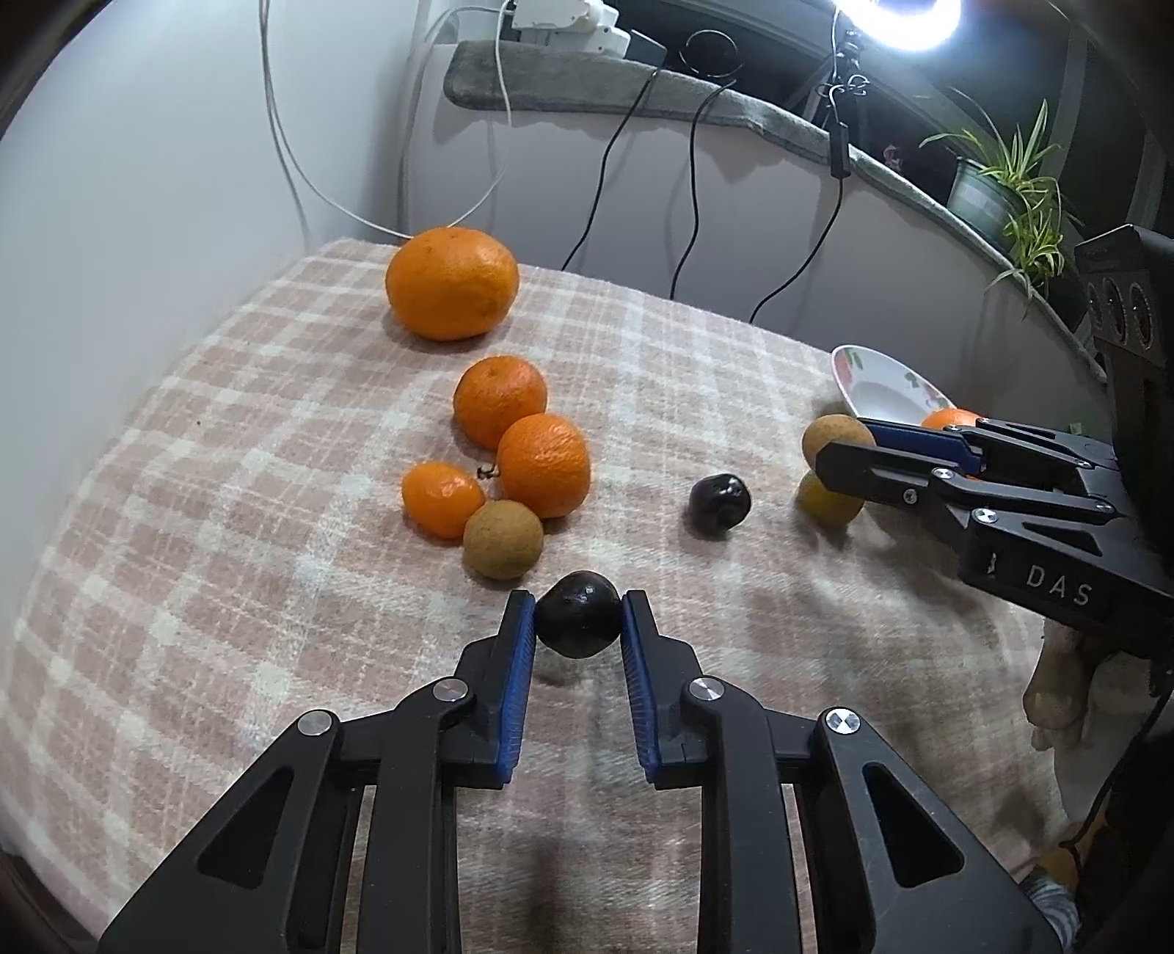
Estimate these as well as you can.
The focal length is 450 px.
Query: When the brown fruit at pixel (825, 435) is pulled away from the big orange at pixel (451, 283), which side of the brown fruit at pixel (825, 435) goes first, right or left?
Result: right
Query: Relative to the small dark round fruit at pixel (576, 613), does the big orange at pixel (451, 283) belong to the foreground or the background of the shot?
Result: the background
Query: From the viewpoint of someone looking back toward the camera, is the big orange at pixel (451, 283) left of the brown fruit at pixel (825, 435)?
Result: no
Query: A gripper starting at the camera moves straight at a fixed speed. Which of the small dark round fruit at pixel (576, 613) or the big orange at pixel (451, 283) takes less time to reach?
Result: the small dark round fruit
